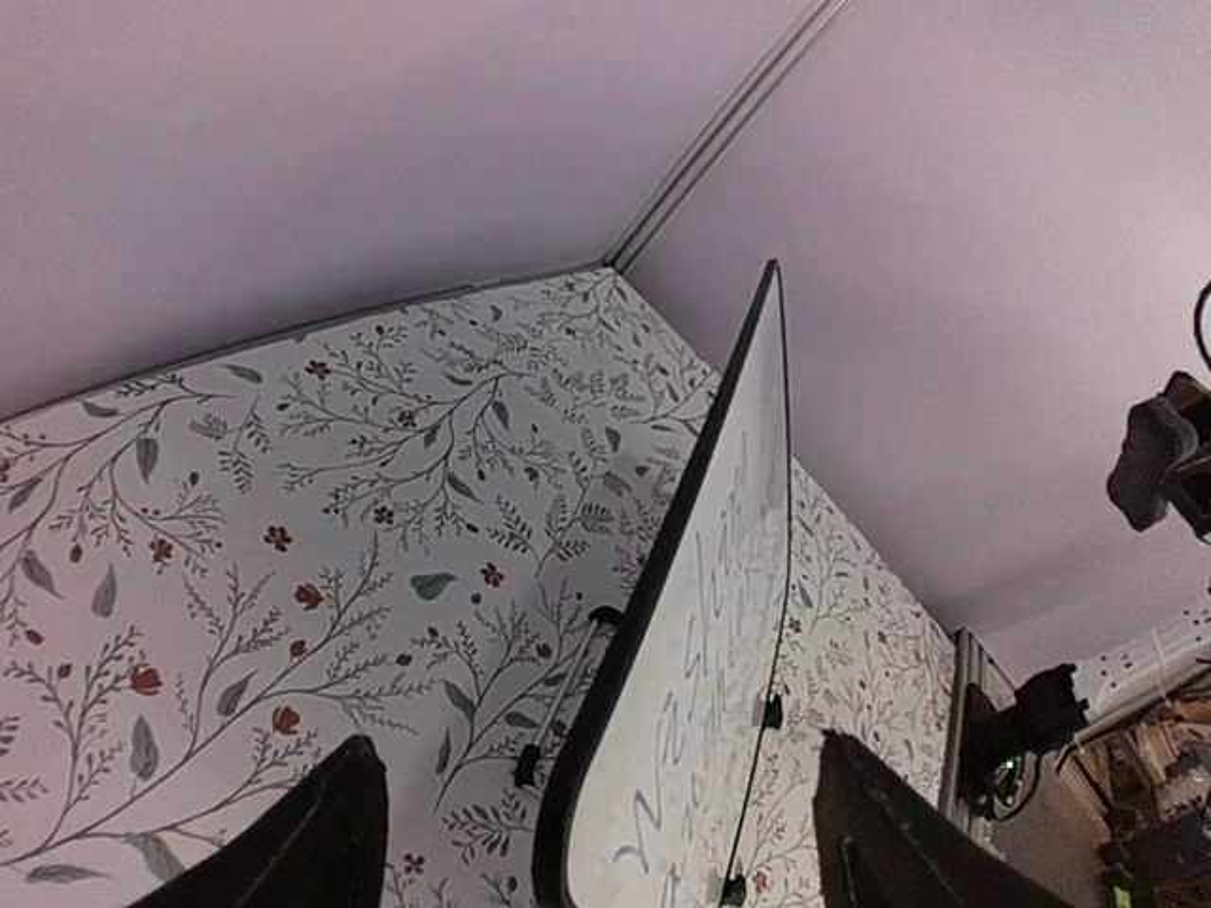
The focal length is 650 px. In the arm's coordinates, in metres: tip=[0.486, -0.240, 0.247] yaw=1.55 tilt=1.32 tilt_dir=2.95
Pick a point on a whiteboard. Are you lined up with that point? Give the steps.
Whiteboard: at (649, 784)
Spot straight below the gripper: (540, 798)
Gap right in the picture ≈ 0.049 m
Gap up in the picture ≈ 0.019 m
Picture right, in the arm's axes = (cos(yaw), sin(yaw)) = (cos(1.55), sin(1.55)) = (0.021, 1.000)
Picture up, in the arm's axes = (-sin(yaw), cos(yaw)) = (-1.000, 0.021)
Move = gap right · picture right + gap up · picture up = 0.049 · (0.021, 1.000) + 0.019 · (-1.000, 0.021) = (-0.018, 0.049) m
New position = tip + move = (0.486, -0.240) + (-0.018, 0.049) = (0.468, -0.191) m
Length of the move = √((-0.018)² + 0.049²) = 0.052 m
Lined up (within 0.02 m)? 0.052 ≥ 0.02, so no
